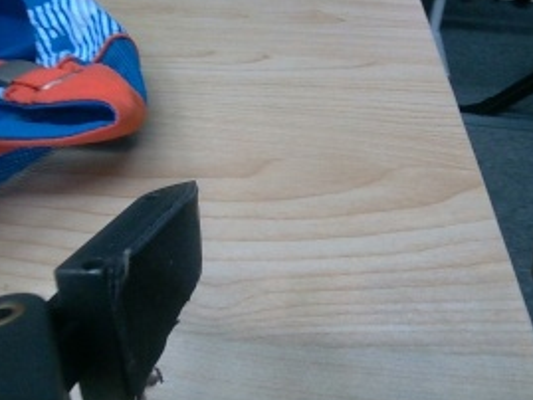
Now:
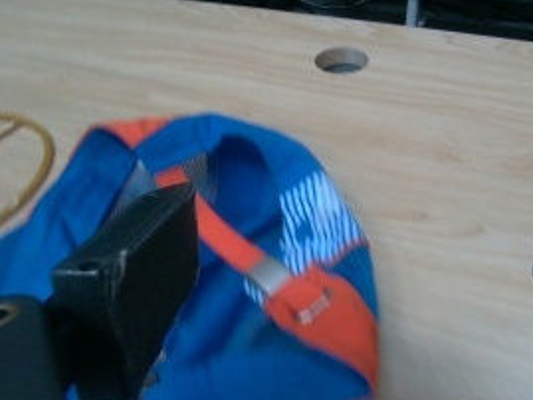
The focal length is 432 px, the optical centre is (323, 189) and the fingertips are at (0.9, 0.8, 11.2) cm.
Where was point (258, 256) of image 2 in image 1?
[0, 64]
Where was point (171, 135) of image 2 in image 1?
out of view
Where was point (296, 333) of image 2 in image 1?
[36, 99]
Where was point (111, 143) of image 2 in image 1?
out of view
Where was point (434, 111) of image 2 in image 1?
out of view
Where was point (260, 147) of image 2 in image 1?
out of view
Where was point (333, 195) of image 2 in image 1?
[90, 1]
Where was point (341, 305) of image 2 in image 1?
[94, 75]
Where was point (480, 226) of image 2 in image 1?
[266, 54]
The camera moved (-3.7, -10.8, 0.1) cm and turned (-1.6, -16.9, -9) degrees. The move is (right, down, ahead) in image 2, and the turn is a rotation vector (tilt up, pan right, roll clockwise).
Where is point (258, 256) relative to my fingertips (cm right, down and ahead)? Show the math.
In image 1: (0, 64)
Lens distortion: small
Without the rotation = (0, 64) rotated by (1.6, 16.9, 9) degrees = (184, 36)
Disparity in y = 36 - 256 = -220 px
Pixels from centre = 36 - 189 = -153 px
Depth = (focal length * move down - pixels from centre * move ahead) / disparity = (432 * (-10.8) - (-153) * 0.1) / (-220) = (-4665.6 - (-15.3)) / (-220) = -4650.3 / (-220) = 21.1 cm
Right of the camera = (x - centre x) * depth / focal length = (258 - 323) * 21.1 / 432 = -3.2 cm
Down from the camera = (y - centre y) * depth / focal length = (256 - 189) * 21.1 / 432 = 3.3 cm
From the fingertips = (right, down, depth) - fingertips = (-3.2, 3.3, 21.1) - (0.9, 0.8, 11.2) = (-4.1, 2.5, 9.9) cm
Is that point where the fingertips would close? no
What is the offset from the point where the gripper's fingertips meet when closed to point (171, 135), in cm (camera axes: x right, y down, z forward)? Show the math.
In image 1: out of view, so can't triangulate
Estimated depth ~ 23.6 cm
Right of the camera = (x - centre x) * depth / focal length = (171 - 323) * 23.6 / 432 = -8.3 cm
Down from the camera = (y - centre y) * depth / focal length = (135 - 189) * 23.6 / 432 = -3.0 cm
From the fingertips = (right, down, depth) - fingertips = (-8.3, -3.0, 23.6) - (0.9, 0.8, 11.2) = (-9.2, -3.8, 12.4) cm
Is that point where the fingertips would close? no
